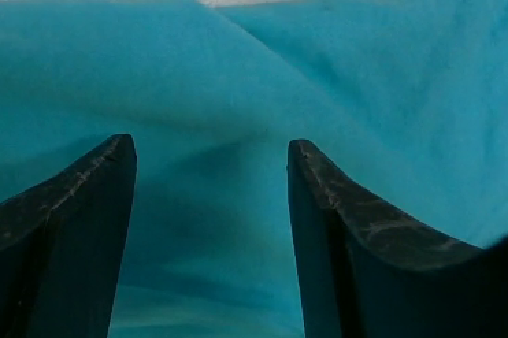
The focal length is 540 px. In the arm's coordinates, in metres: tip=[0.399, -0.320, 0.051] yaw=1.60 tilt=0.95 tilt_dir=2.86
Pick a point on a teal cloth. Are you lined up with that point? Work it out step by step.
Teal cloth: pixel (499, 97)
Going straight down, the gripper lands at: (182, 143)
Error right in the image ≈ 0.136 m
Error up in the image ≈ 0.014 m
Image right, in the arm's axes = (cos(yaw), sin(yaw)) = (cos(1.60), sin(1.60)) = (-0.029, 1.000)
Image up, in the arm's axes = (-sin(yaw), cos(yaw)) = (-1.000, -0.029)
Move = error right * image right + error up * image up = 0.136 * (-0.029, 1.000) + 0.014 * (-1.000, -0.029) = (-0.018, 0.136) m
New position = tip + move = (0.399, -0.320) + (-0.018, 0.136) = (0.381, -0.184) m
Distance to move = sqrt((-0.018)^2 + 0.136^2) = 0.137 m
Lined up (within 0.02 m)? 0.137 >= 0.02, so no
